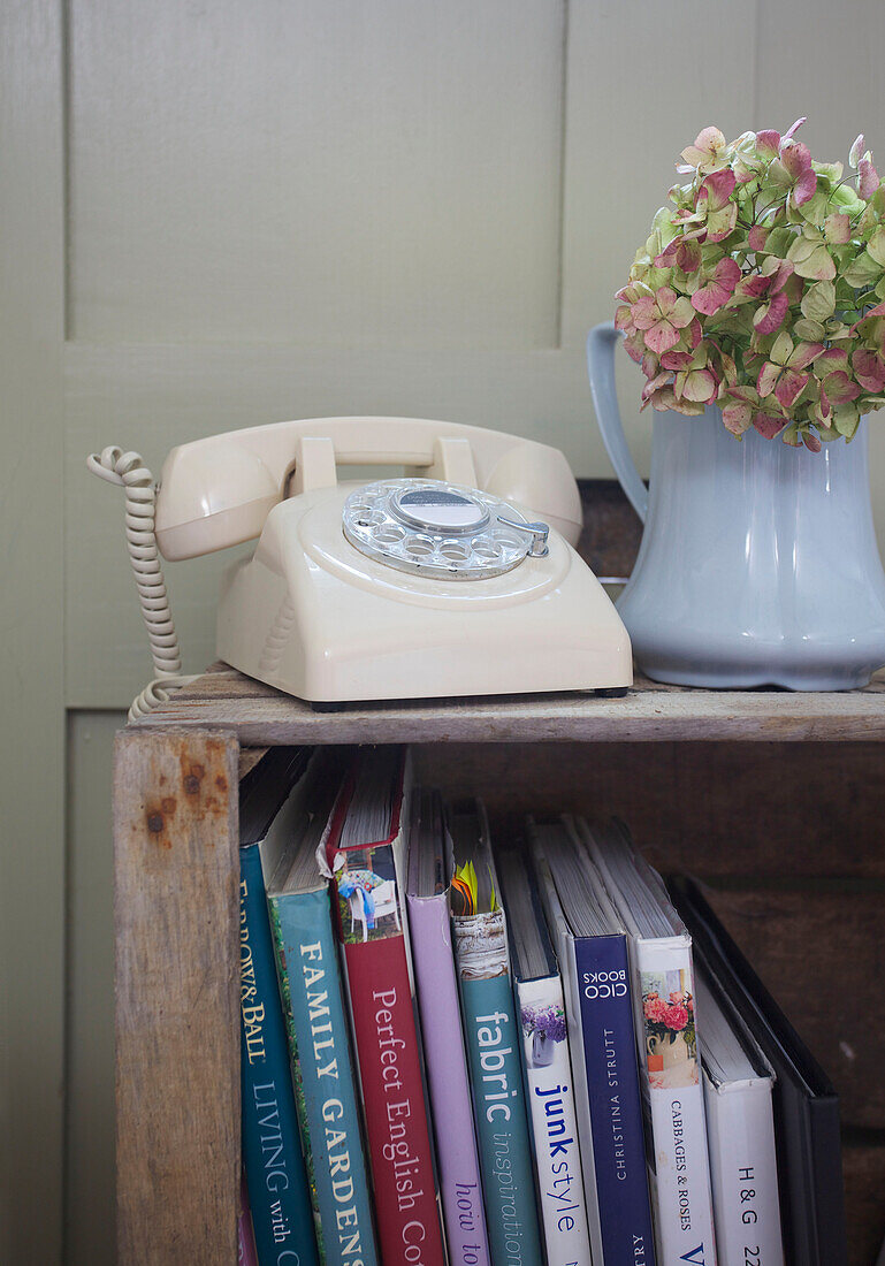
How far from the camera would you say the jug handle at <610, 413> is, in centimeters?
57.6cm
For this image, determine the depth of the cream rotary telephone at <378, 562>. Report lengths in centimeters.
47.8cm
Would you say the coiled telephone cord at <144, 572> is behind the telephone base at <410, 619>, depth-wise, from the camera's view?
yes
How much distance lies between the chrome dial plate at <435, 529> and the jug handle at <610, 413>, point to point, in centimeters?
13.6cm
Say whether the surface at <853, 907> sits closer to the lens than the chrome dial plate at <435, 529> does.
no
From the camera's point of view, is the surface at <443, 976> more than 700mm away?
no
